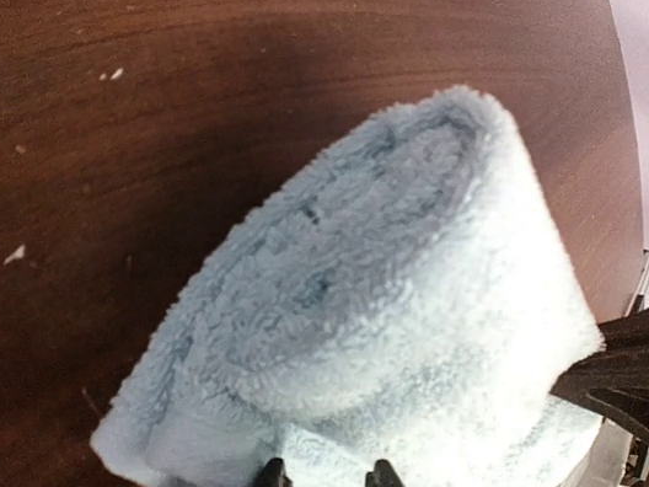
the surface at column 591, row 59 compared to the surface at column 96, row 357, nearer - The surface at column 96, row 357
depth at the surface at column 101, row 69 - 3.3in
estimated 3D distance, the surface at column 177, row 89 to the surface at column 591, row 59 - 14.8in
closest to lens, the surface at column 626, row 132 or the surface at column 205, row 207 - The surface at column 205, row 207
spatial distance the surface at column 187, row 308 to the surface at column 101, row 69 - 2.4in
